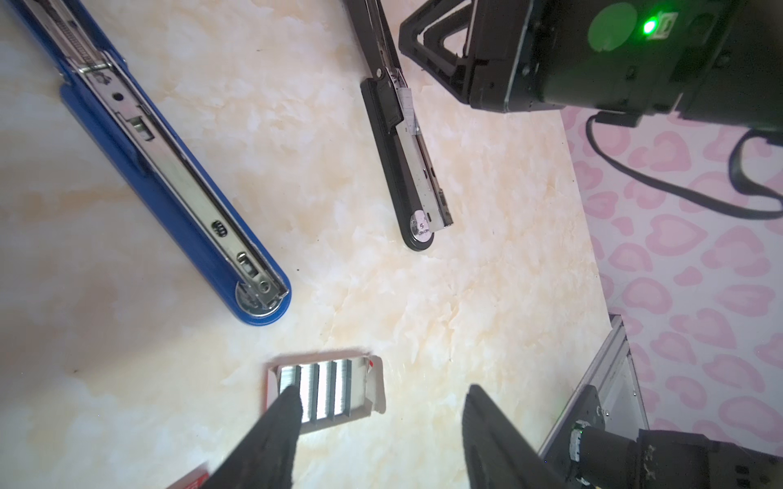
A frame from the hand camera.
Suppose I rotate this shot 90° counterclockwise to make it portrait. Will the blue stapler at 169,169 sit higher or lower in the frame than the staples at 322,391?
Lower
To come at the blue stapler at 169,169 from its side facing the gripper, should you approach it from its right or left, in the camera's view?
Right
